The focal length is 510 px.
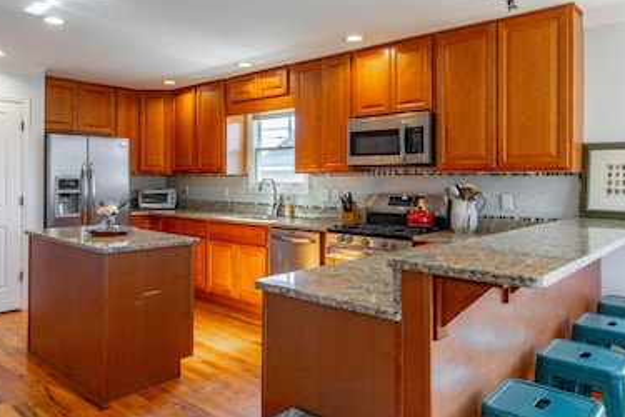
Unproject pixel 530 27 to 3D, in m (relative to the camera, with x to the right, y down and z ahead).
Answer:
(1.33, -1.12, 3.21)

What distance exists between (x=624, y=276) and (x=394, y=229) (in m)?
1.39

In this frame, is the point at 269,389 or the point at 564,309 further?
the point at 564,309

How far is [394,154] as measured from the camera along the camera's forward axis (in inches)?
149

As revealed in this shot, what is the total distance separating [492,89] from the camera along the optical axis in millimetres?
3354

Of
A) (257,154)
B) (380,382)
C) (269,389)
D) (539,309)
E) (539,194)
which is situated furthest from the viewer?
(257,154)

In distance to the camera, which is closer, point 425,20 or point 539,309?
point 539,309

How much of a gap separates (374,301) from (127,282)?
5.80 ft

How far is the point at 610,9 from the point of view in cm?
318

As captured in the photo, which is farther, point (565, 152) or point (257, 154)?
point (257, 154)

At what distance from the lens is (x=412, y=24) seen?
3416mm

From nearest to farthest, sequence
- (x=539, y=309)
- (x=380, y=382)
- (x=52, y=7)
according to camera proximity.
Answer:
(x=380, y=382) → (x=539, y=309) → (x=52, y=7)

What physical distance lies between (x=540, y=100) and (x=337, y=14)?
135 cm

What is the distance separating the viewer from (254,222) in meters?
4.35

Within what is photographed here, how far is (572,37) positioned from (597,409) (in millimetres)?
2285

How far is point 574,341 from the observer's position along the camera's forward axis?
247 cm

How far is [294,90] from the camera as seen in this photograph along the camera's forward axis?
447 centimetres

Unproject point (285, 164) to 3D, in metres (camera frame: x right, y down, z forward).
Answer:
(-0.28, -0.44, 5.02)

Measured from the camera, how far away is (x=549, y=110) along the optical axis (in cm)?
317

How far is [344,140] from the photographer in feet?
13.6

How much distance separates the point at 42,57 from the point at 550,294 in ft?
13.5

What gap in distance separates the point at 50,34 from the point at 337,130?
228 centimetres

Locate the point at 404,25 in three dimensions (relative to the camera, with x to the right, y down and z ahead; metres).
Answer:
(0.61, -1.23, 3.45)
